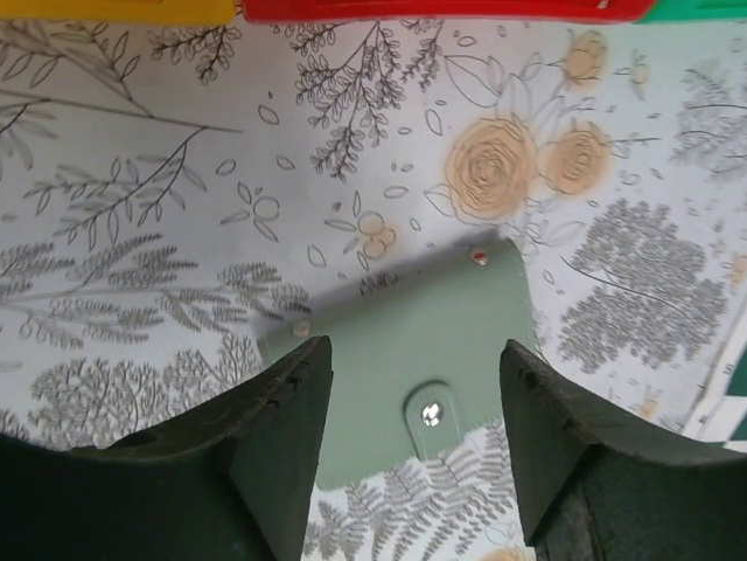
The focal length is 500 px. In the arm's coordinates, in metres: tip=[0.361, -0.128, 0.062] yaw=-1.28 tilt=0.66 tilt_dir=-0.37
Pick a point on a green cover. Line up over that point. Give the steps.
Green cover: pixel (419, 336)
Where the gripper would land: (365, 299)
Error right in the image ≈ 0.019 m
Error up in the image ≈ -0.016 m
Image right, in the arm's axes = (cos(yaw), sin(yaw)) = (cos(-1.28), sin(-1.28)) = (0.287, -0.958)
Image up, in the arm's axes = (-sin(yaw), cos(yaw)) = (0.958, 0.287)
Move = error right * image right + error up * image up = 0.019 * (0.287, -0.958) + (-0.016) * (0.958, 0.287) = (-0.010, -0.023) m
Target = tip + move = (0.361, -0.128) + (-0.010, -0.023) = (0.351, -0.151) m
Distance to move = sqrt((-0.010)^2 + (-0.023)^2) = 0.025 m
Already lined up (within 0.02 m)? 0.025 >= 0.02, so no
